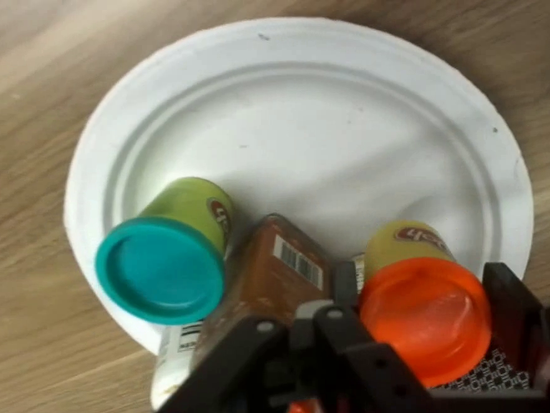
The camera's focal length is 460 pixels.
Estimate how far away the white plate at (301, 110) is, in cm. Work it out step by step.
True span ≈ 19.7 cm
Edges: (65, 214), (504, 122)
Span in the image = √((504 − 65)² + (214 − 122)²) = 449 px
Depth = focal length × true span / span in the image = 460 × 19.7 / 449 = 20.2 cm
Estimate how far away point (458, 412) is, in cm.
9.0
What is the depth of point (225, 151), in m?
0.214
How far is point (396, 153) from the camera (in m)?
0.213
